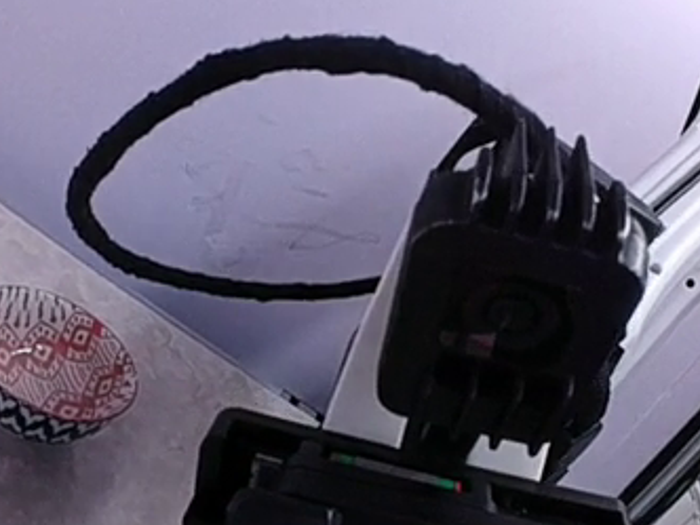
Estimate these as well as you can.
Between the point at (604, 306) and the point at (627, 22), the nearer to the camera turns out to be the point at (604, 306).
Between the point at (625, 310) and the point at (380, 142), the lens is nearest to the point at (625, 310).
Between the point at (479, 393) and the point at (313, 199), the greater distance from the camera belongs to the point at (313, 199).
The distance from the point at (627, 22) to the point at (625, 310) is 60 cm.
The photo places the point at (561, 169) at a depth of 11 cm.
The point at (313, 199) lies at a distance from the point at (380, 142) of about 8 cm.
